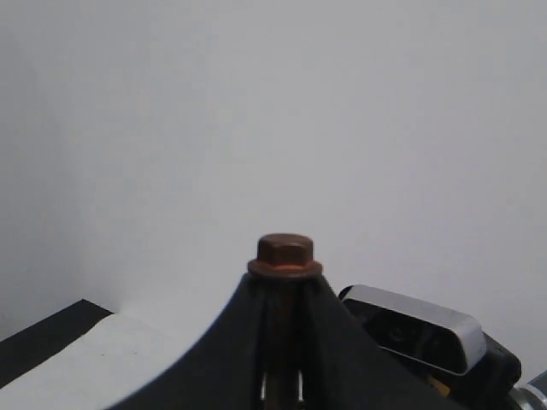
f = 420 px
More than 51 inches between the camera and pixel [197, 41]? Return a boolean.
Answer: false
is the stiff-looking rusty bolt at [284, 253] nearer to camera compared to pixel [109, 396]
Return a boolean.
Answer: true
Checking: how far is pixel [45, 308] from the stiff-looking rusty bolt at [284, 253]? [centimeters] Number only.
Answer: 81.5
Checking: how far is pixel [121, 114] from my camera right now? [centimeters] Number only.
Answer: 65.7
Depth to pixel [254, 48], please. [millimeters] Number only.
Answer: 583
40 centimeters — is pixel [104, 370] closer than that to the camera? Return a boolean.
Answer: false
